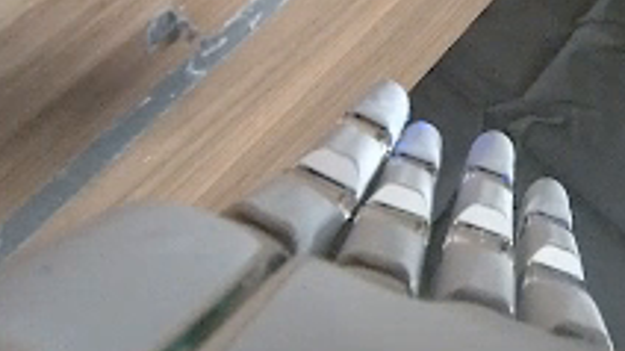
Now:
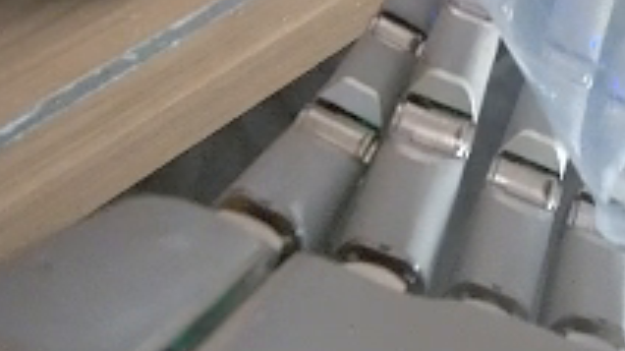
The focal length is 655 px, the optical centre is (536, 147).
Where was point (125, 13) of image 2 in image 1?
out of view
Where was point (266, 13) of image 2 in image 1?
out of view
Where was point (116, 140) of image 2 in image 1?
[367, 30]
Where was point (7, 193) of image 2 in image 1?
[315, 57]
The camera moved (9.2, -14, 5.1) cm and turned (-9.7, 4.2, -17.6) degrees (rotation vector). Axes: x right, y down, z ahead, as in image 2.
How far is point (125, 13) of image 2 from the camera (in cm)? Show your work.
Match in image 1: out of view, so can't triangulate
Depth ≈ 16.2 cm
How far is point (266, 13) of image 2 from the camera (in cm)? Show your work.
Match in image 1: out of view, so can't triangulate
Depth ≈ 25.0 cm
